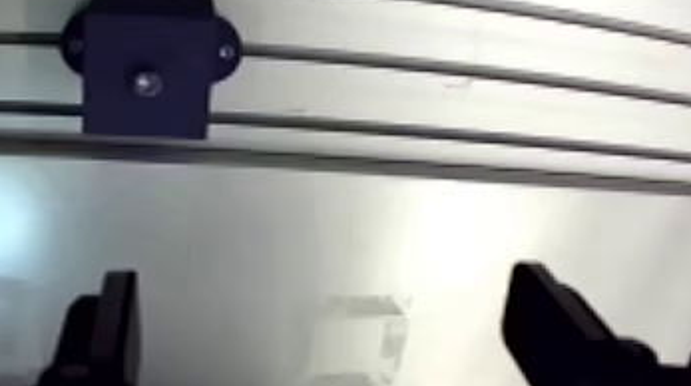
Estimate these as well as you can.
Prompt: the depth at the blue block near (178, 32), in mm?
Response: It's roughly 415 mm from the lens.

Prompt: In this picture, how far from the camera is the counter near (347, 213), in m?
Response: 0.564 m, roughly.

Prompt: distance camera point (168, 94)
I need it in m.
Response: Somewhere near 0.430 m.

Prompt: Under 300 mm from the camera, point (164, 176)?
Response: no

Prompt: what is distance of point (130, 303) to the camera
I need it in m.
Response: It's roughly 0.148 m from the lens.

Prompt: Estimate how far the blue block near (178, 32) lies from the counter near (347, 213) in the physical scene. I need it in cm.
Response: Close to 20.5 cm.

